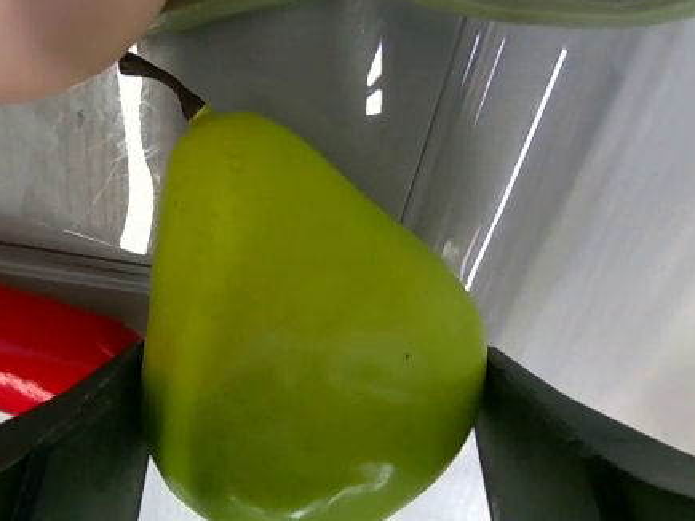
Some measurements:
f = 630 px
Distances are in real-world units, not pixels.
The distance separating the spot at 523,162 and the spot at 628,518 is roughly one hundred eleven millimetres.
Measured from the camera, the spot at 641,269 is one hundred eighty-one millimetres away.
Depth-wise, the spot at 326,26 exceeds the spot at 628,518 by seventy-six millimetres.
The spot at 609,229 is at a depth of one hundred seventy-four millimetres.
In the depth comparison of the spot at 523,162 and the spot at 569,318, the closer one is the spot at 523,162.
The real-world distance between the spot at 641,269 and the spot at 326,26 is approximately one hundred twelve millimetres.
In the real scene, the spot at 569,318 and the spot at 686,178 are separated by fifty millimetres, point to point.
